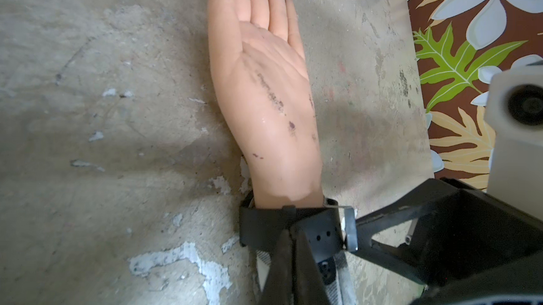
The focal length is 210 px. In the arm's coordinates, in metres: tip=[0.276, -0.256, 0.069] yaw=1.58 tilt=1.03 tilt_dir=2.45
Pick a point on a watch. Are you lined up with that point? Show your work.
Watch: at (265, 227)
Going straight down, the gripper lands at: (254, 233)
Error right in the picture ≈ 0.004 m
Error up in the picture ≈ 0.003 m
Picture right, in the arm's axes = (cos(yaw), sin(yaw)) = (cos(1.58), sin(1.58)) = (-0.009, 1.000)
Picture up, in the arm's axes = (-sin(yaw), cos(yaw)) = (-1.000, -0.009)
Move = error right * picture right + error up * picture up = 0.004 * (-0.009, 1.000) + 0.003 * (-1.000, -0.009) = (-0.003, 0.004) m
Target = tip + move = (0.276, -0.256) + (-0.003, 0.004) = (0.273, -0.252) m
Distance to move = sqrt((-0.003)^2 + 0.004^2) = 0.005 m
Lined up (within 0.02 m)? 0.005 < 0.02, so yes
